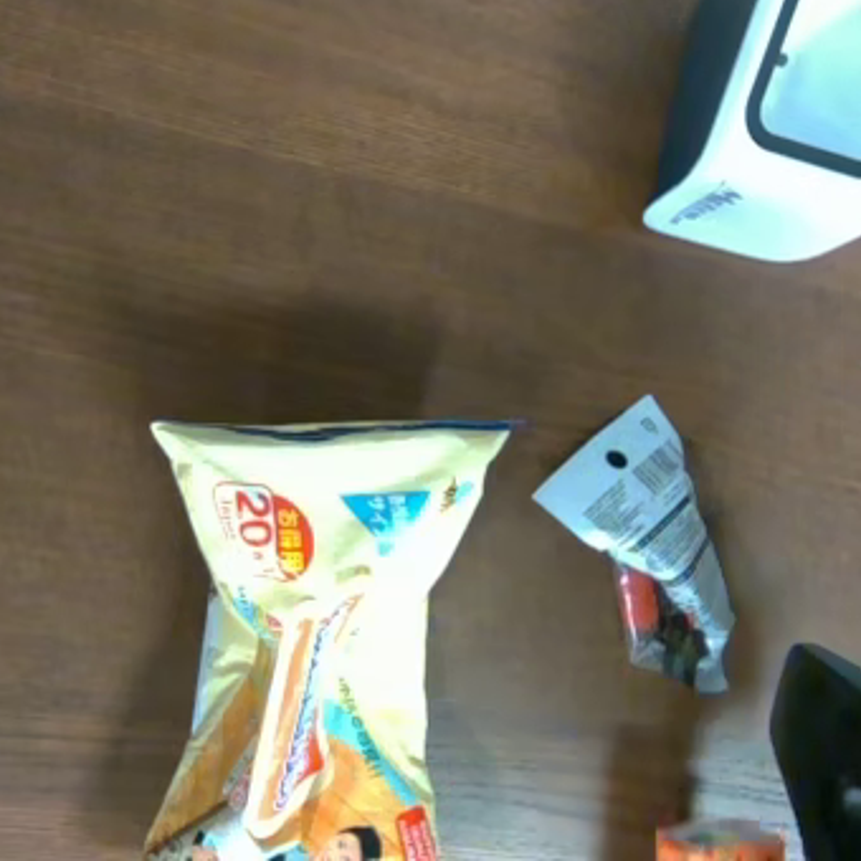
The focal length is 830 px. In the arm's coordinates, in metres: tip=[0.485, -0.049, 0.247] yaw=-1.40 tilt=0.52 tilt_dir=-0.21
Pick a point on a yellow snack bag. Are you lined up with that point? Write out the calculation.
Yellow snack bag: pixel (333, 505)
Going straight down, the gripper lands at: (260, 520)
Offset right in the image ~ 0.025 m
Offset up in the image ~ 0.004 m
Image right, in the arm's axes = (cos(yaw), sin(yaw)) = (cos(-1.40), sin(-1.40)) = (0.170, -0.985)
Image up, in the arm's axes = (-sin(yaw), cos(yaw)) = (0.985, 0.170)
Move = offset right * image right + offset up * image up = 0.025 * (0.170, -0.985) + 0.004 * (0.985, 0.170) = (0.008, -0.024) m
New position = tip + move = (0.485, -0.049) + (0.008, -0.024) = (0.493, -0.073) m
Length of the move = sqrt(0.008**2 + (-0.024)**2) = 0.025 m
Lined up (within 0.02 m)? 0.025 >= 0.02, so no
